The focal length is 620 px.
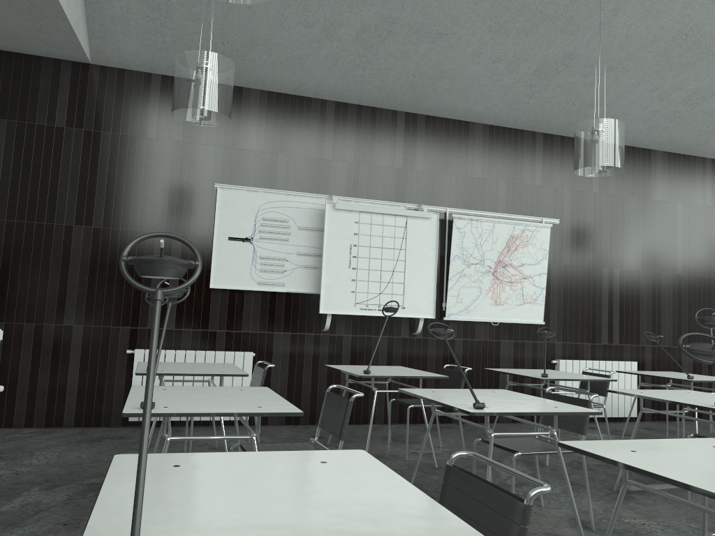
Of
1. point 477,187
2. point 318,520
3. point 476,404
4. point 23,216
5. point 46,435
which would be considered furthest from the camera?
point 477,187

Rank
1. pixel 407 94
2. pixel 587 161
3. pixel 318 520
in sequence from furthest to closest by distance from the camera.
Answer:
pixel 407 94
pixel 587 161
pixel 318 520

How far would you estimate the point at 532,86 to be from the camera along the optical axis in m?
6.29

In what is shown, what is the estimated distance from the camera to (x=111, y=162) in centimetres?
561

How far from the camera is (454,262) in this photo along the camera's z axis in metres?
6.43

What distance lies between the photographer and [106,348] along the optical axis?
547cm

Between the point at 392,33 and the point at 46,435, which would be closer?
the point at 46,435

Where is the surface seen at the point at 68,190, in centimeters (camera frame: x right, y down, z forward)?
(-256, -68, 548)

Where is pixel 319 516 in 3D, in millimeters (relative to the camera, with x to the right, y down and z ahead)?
(-75, 492, 1225)

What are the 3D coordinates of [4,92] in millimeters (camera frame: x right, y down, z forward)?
(-3086, -1535, 5414)

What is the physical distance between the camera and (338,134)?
632 cm

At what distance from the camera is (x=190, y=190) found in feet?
19.0

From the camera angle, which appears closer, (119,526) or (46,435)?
(119,526)

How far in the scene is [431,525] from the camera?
1.20 metres

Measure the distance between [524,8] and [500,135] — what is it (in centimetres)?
178

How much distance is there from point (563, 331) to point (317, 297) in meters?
2.85

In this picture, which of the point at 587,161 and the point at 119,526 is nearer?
the point at 119,526

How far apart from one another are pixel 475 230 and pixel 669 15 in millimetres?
2596

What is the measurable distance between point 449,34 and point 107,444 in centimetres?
448

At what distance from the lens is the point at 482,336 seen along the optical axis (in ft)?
21.7

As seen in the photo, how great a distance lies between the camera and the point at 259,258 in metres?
5.90

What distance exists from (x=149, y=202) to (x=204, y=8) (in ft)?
5.76

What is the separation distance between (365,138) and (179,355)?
284 cm
